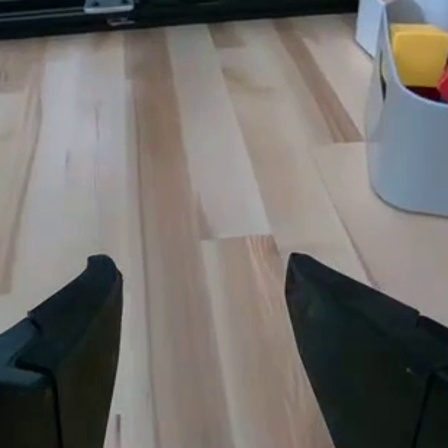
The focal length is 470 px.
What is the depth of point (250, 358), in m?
0.227
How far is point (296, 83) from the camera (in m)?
0.402
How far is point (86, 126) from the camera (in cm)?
37.2
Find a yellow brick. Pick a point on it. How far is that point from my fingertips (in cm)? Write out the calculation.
Where the fingertips would meet: at (204, 280), depth ≈ 11.0 cm
Yellow brick: at (422, 42), depth ≈ 28.2 cm
Forward = object depth − fingertip depth = 28.2 − 11.0 = 17.2 cm
Right of the fingertips ≈ 14.9 cm
Down from the fingertips ≈ -11.3 cm
Total distance = √(forward² + right² + down²) = √(17.2² + 14.9² + (-11.3)²) = 25.4 cm
